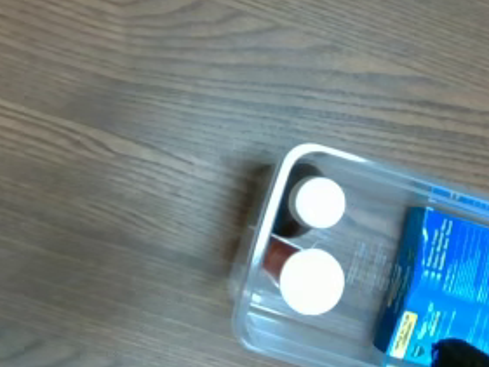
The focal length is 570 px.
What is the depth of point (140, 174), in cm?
42.8
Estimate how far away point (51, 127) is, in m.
0.42
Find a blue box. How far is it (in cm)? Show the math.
Location: (456, 270)
Endpoints: (428, 365), (469, 221)
Apparent size = sqrt((469 - 428)^2 + (365 - 221)^2) = 150 px
Real size ≈ 11.0 cm
Distance = focal length * real size / apparent size = 570 * 11.0 / 150 = 41.8 cm
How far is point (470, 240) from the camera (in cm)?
41.7
